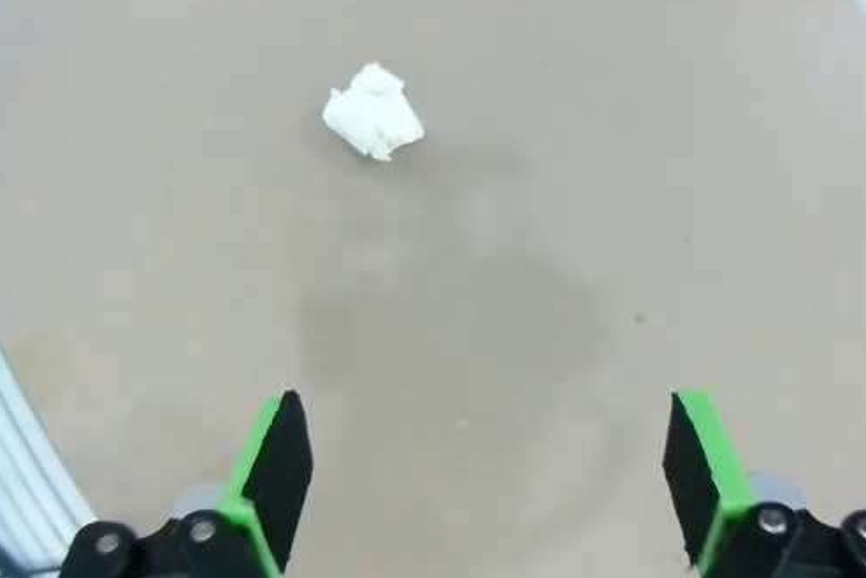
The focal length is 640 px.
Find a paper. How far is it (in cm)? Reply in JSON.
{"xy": [369, 113], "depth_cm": 32.5}
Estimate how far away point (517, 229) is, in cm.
33.9
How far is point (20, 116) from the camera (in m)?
0.306
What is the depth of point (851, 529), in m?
0.081
